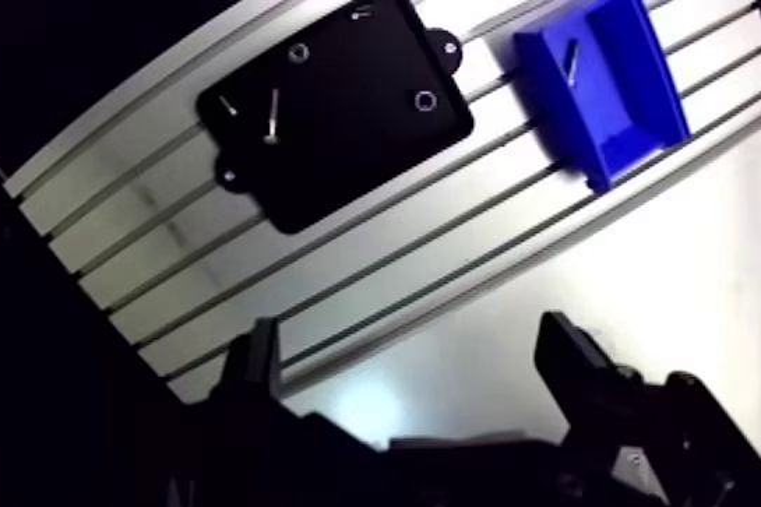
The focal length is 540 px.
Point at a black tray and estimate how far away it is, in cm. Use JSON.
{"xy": [349, 152], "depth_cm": 46.1}
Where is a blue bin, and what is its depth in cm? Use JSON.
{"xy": [629, 118], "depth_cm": 44.5}
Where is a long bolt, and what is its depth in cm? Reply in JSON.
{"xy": [271, 116], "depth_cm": 43.8}
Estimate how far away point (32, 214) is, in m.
0.483
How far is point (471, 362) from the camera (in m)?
0.553
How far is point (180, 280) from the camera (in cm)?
51.7
